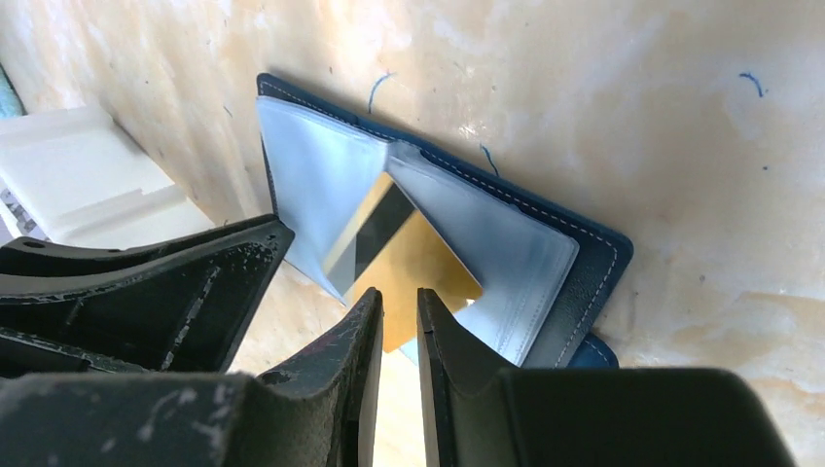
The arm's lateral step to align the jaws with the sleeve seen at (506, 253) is 0.035 m right.
